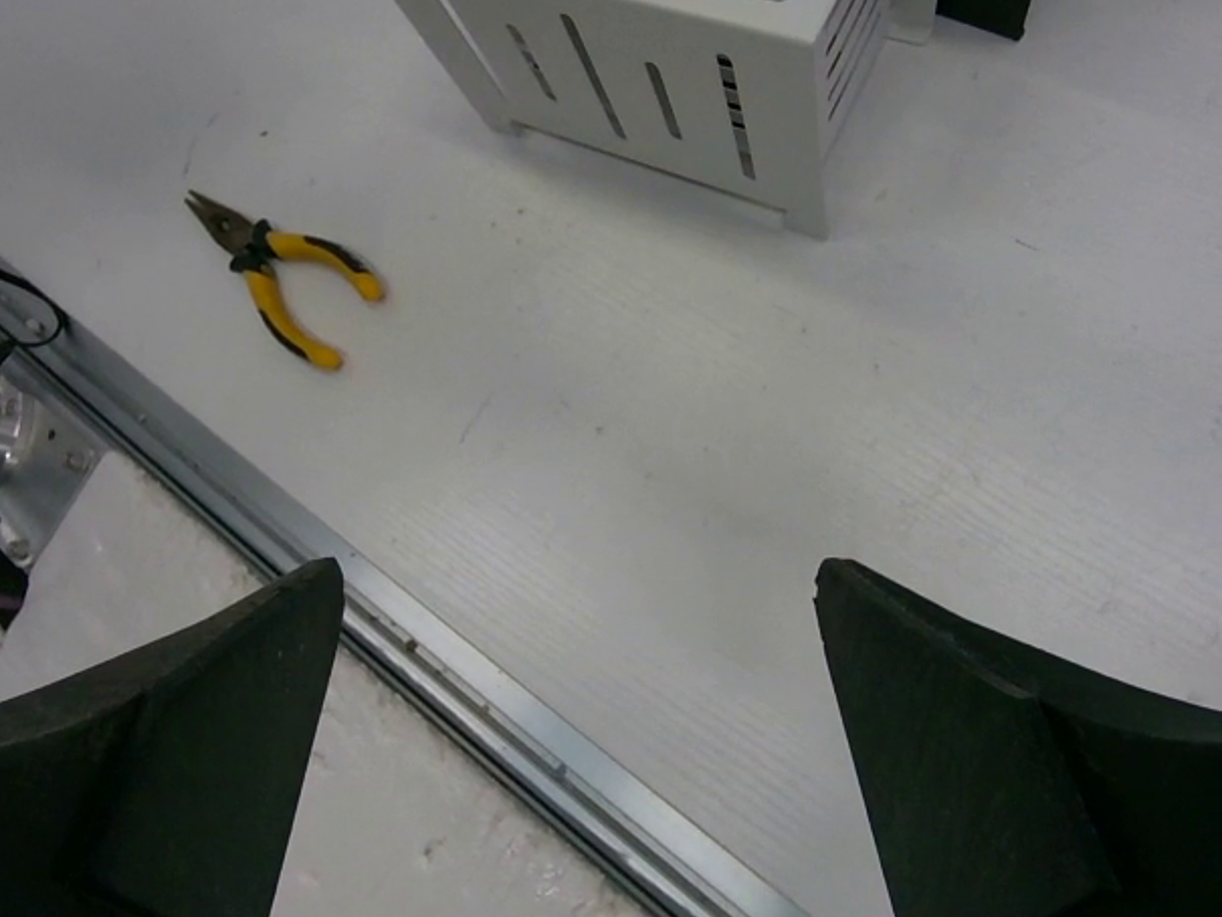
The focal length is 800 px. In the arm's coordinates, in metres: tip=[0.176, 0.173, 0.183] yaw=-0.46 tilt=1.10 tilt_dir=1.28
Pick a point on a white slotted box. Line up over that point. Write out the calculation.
White slotted box: pixel (722, 77)
Going straight down, the gripper lands at: (729, 613)
Gap right in the picture ≈ 0.023 m
Gap up in the picture ≈ 0.174 m
Picture right, in the arm's axes = (cos(yaw), sin(yaw)) = (cos(-0.46), sin(-0.46)) = (0.896, -0.444)
Picture up, in the arm's axes = (-sin(yaw), cos(yaw)) = (0.444, 0.896)
Move = gap right · picture right + gap up · picture up = 0.023 · (0.896, -0.444) + 0.174 · (0.444, 0.896) = (0.098, 0.146) m
New position = tip + move = (0.176, 0.173) + (0.098, 0.146) = (0.274, 0.319) m
Length of the move = √(0.098² + 0.146²) = 0.176 m
Lined up before moving (within 0.02 m)? 0.176 ≥ 0.02, so no
